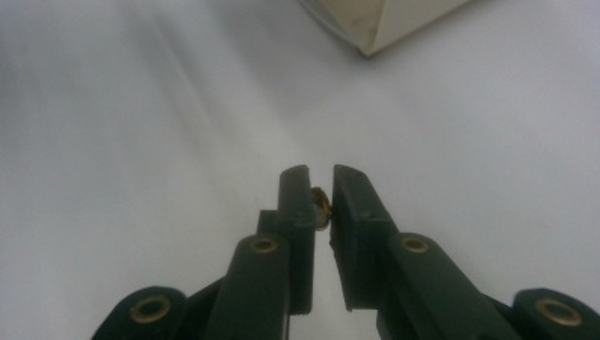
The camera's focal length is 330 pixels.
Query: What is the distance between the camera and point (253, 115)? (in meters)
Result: 0.20 meters
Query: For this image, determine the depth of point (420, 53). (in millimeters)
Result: 214 millimeters
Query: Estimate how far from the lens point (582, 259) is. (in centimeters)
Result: 16 centimeters
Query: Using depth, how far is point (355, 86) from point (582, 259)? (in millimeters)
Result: 147 millimeters
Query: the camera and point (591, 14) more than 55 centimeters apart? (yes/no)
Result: No
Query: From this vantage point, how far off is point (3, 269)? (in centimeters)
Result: 16 centimeters
